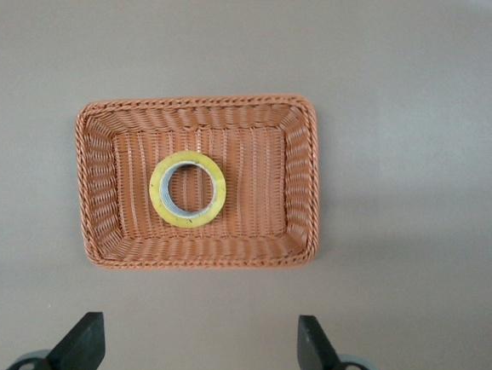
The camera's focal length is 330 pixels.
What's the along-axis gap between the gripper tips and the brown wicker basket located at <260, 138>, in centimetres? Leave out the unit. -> 36.6
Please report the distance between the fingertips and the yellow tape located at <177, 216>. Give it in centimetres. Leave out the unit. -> 32.8
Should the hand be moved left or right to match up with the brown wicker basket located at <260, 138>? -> right
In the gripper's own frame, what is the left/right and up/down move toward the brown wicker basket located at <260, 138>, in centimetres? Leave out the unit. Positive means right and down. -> 6.9, -14.0
